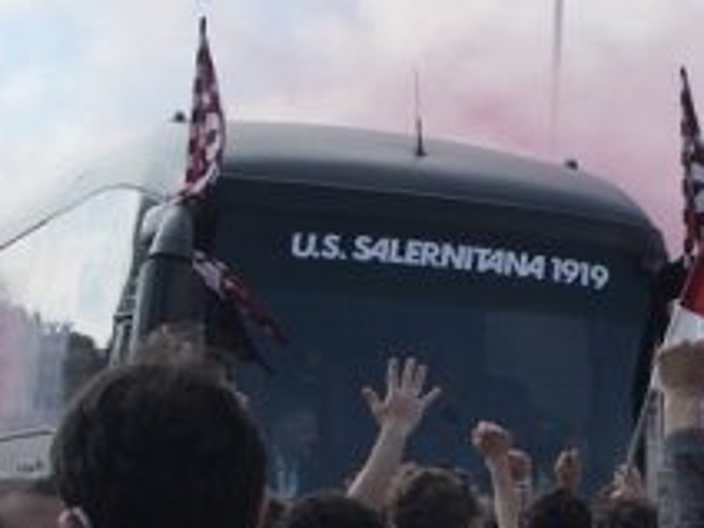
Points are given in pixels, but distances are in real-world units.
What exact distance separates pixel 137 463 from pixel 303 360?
9.15 m

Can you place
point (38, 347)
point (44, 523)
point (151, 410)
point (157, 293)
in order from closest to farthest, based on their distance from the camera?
point (151, 410) → point (44, 523) → point (157, 293) → point (38, 347)

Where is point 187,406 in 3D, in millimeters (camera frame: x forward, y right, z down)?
(2869, -195, 170)

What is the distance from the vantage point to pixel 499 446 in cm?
756

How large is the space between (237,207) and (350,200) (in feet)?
1.92

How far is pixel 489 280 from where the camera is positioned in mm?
12161

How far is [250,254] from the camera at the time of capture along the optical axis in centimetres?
1204

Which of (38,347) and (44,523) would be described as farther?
(38,347)

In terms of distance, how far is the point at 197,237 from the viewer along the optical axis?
11996mm

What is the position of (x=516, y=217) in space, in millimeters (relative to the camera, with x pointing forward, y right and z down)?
(12277, 845, -239)

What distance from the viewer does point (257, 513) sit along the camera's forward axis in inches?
115

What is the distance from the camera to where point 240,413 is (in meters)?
2.91

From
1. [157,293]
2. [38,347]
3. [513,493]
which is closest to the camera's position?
[513,493]

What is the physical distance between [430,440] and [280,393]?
0.78m

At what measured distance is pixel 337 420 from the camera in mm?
11909

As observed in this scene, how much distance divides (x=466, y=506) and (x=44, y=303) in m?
9.76

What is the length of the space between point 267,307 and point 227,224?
47cm

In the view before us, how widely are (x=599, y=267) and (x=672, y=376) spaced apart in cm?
770

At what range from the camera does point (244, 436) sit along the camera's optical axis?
290cm

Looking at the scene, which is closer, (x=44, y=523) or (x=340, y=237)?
(x=44, y=523)

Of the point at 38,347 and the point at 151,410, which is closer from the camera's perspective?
the point at 151,410

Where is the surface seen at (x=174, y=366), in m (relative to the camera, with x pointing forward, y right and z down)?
(2.95, -0.22, 0.13)

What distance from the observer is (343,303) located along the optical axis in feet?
39.6
